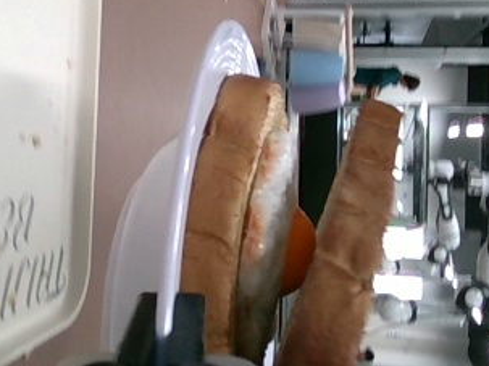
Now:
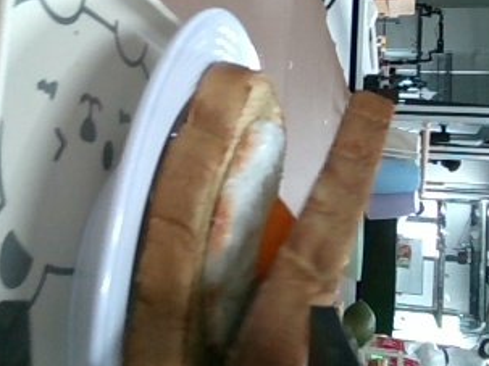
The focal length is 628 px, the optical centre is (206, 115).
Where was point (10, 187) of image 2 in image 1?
out of view
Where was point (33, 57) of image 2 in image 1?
out of view
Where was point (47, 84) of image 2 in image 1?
out of view
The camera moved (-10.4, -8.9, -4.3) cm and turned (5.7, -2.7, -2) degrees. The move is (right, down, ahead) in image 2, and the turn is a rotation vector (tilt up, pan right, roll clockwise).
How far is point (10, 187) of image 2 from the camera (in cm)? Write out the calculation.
Same point in image 1: out of view, so can't triangulate
Depth ≈ 17.1 cm
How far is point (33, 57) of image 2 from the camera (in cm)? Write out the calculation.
Same point in image 1: out of view, so can't triangulate
Depth ≈ 18.0 cm
